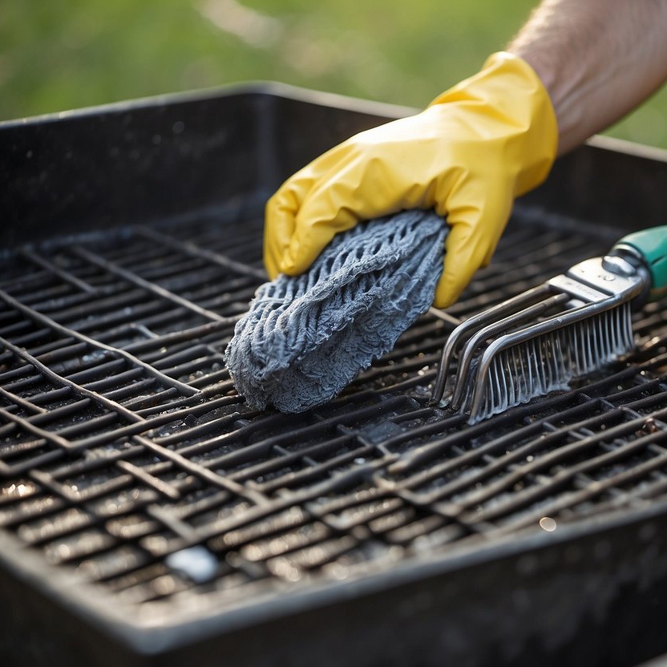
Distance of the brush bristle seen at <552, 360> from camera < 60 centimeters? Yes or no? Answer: no
